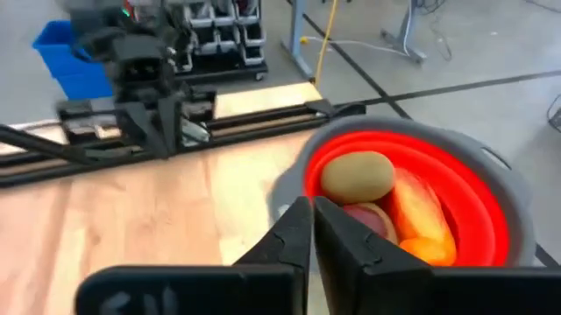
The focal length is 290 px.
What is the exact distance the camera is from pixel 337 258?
2.86 inches

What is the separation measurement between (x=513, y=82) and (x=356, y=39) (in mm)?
1521

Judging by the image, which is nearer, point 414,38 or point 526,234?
point 526,234

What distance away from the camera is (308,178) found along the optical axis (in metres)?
0.272

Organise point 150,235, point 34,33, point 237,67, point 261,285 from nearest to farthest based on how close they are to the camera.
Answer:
point 261,285
point 150,235
point 237,67
point 34,33

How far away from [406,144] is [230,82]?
209.0cm

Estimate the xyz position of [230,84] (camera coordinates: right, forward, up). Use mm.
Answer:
(-405, 2241, 592)

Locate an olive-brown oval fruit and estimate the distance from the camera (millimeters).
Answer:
[356,175], 265 millimeters

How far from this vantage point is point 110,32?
328 millimetres

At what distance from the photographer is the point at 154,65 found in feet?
1.087

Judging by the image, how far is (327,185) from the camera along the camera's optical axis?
279mm

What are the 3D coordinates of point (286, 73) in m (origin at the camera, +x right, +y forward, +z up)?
(0.036, 2.410, 0.726)

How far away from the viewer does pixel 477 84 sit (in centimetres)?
252.3

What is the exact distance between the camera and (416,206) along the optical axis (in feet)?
0.861

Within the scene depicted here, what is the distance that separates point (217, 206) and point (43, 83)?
2360mm

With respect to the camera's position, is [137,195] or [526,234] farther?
[137,195]

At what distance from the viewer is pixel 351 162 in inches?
10.71

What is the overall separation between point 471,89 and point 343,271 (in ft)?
9.761
